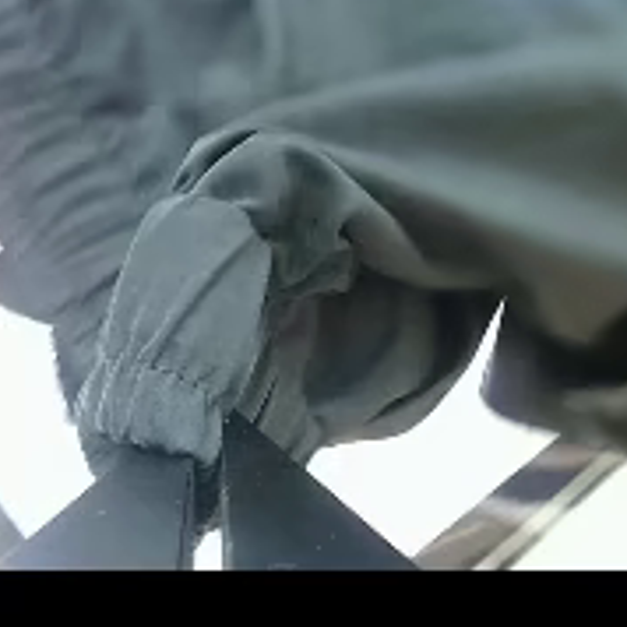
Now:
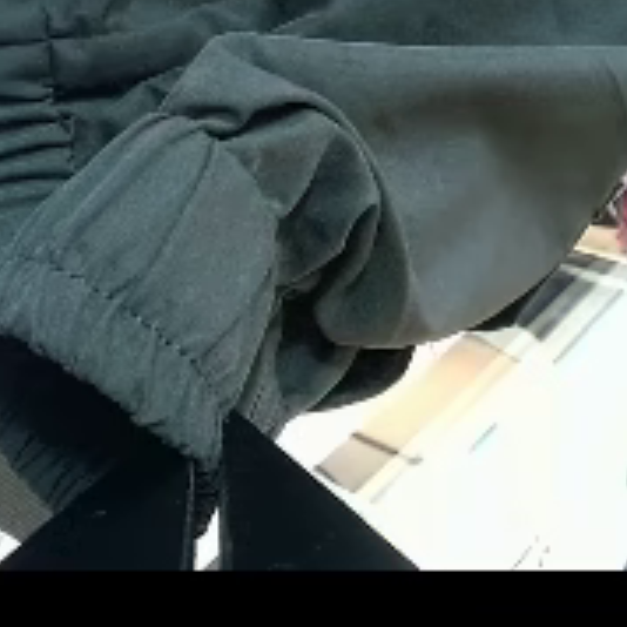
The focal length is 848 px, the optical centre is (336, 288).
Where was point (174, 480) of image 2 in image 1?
on the gripper
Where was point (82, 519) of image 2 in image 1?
on the gripper
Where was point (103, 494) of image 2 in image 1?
on the gripper
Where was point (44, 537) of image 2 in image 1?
on the gripper
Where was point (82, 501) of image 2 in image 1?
on the gripper
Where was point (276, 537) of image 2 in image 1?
on the gripper
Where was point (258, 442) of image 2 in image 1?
on the gripper
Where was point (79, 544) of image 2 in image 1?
on the gripper
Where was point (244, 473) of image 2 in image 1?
on the gripper
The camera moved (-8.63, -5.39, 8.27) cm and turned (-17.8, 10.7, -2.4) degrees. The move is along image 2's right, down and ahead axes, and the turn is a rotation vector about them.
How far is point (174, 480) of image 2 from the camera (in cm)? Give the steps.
In image 1: it moves with the camera, so can't triangulate
Estimated depth ≈ 12.5 cm
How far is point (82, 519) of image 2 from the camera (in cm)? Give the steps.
In image 1: it moves with the camera, so can't triangulate
Estimated depth ≈ 11.0 cm
